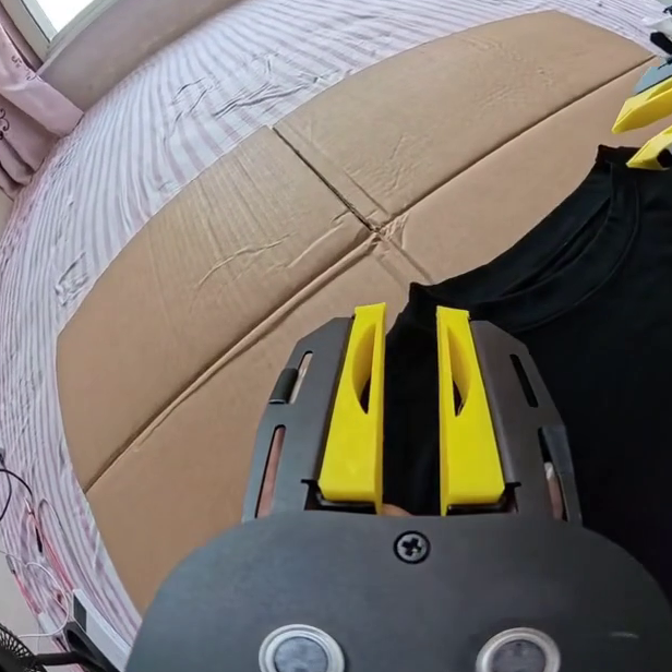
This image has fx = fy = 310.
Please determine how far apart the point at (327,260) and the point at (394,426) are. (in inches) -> 6.8 inches
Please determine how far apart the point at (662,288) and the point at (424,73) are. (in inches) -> 17.7 inches
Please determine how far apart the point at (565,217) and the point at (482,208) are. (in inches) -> 3.4 inches
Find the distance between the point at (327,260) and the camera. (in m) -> 0.308 metres
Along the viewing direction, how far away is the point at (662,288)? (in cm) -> 17.2 centimetres
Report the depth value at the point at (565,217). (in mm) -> 226 millimetres
